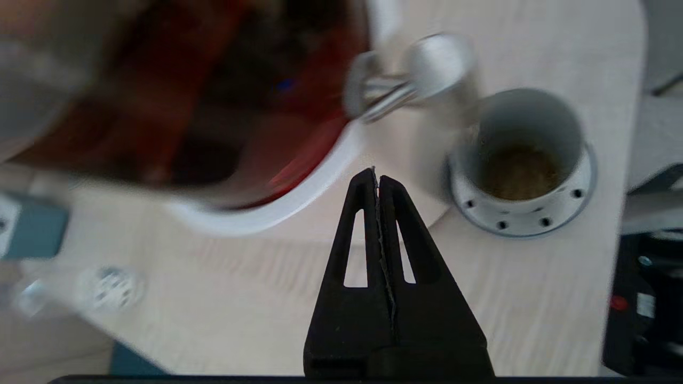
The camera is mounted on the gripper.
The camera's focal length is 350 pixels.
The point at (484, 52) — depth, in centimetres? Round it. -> 39
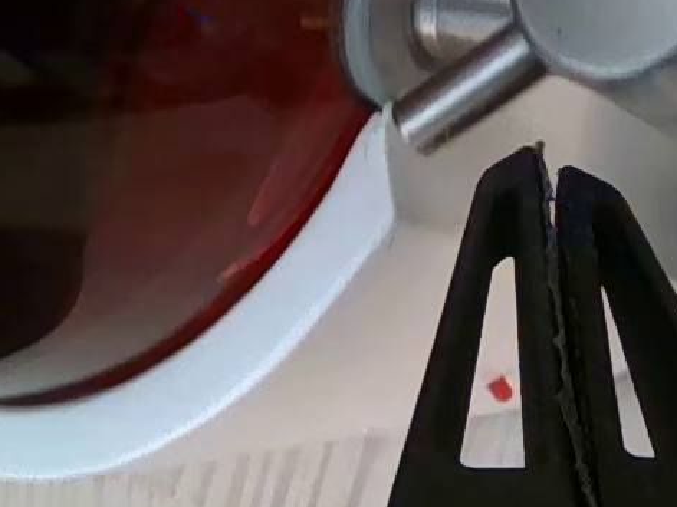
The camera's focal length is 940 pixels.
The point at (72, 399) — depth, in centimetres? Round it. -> 17
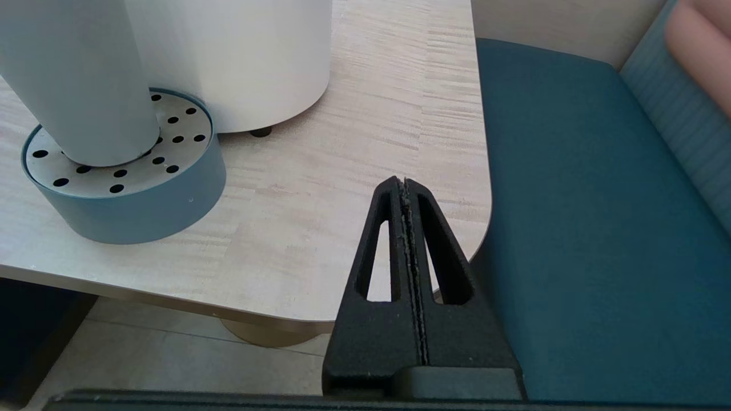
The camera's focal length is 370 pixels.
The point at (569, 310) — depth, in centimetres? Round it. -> 55
